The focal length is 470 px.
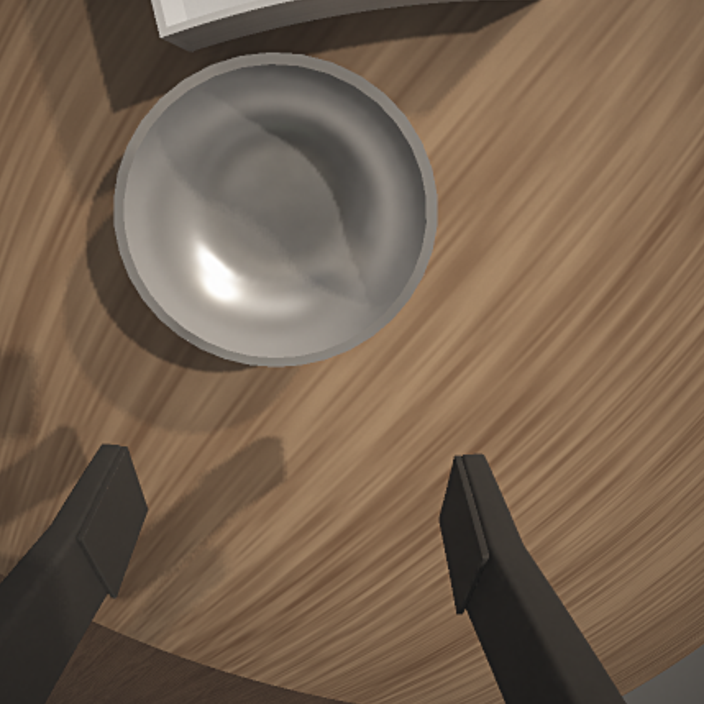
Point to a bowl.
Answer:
(276, 209)

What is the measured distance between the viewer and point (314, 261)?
14.6 cm

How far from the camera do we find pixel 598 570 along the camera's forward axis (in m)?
0.256

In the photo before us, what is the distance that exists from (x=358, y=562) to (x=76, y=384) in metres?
0.159

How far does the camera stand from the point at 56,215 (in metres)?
0.133

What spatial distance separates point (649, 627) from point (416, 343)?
39.7cm

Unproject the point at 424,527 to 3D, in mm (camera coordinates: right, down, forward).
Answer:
(35, 84, 215)

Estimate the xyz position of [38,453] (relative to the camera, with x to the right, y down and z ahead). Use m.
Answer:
(-0.143, 0.047, 0.180)

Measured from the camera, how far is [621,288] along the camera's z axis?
0.162 meters

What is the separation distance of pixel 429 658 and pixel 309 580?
5.69 inches

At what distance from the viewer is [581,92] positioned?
127 mm

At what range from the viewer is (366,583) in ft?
0.770

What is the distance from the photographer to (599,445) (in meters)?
0.200

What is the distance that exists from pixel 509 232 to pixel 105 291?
0.458 feet

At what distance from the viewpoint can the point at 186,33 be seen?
93mm
